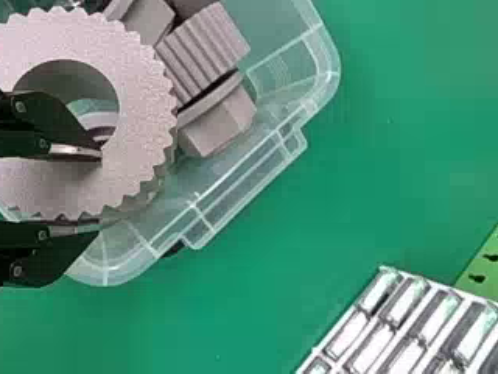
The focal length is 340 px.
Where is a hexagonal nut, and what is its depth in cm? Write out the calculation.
Position in the image: (212, 131)
Edge pixels: (184, 152), (251, 101)
Apparent span = sqrt((251 - 184)^2 + (152 - 101)^2) = 84 px
Physical span: about 8.0 cm
Depth = focal length * physical span / apparent span = 340 * 8.0 / 84 = 32.4 cm
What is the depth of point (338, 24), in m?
0.47
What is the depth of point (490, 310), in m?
0.36
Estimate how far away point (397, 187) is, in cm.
52.2
